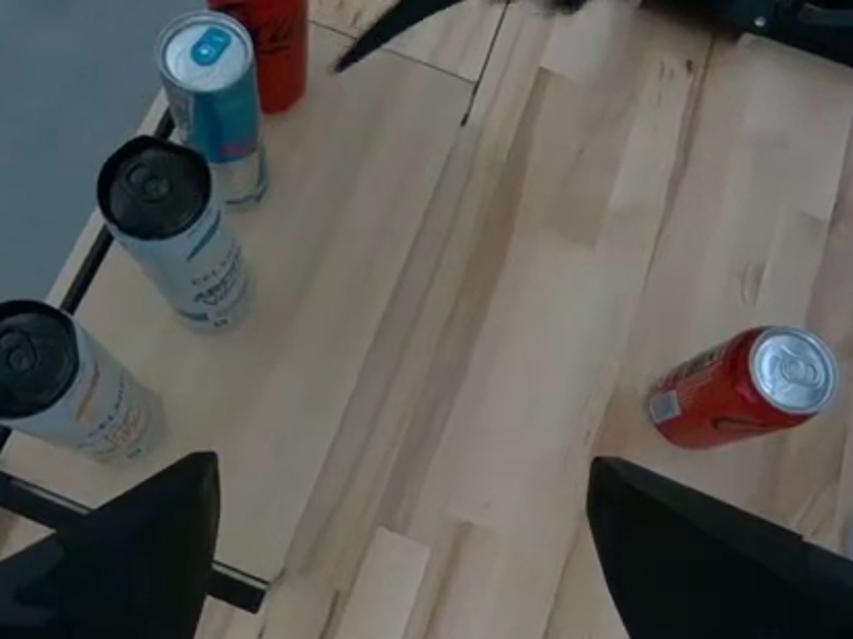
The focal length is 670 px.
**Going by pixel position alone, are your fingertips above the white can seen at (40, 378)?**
no

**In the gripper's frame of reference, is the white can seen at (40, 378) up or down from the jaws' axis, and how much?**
down 4.5 cm

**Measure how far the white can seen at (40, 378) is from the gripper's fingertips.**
23.5 cm

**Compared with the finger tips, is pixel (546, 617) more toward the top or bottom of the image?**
bottom

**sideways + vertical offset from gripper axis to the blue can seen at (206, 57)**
left 9.6 cm and up 9.5 cm

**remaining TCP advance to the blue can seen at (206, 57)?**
30.4 cm

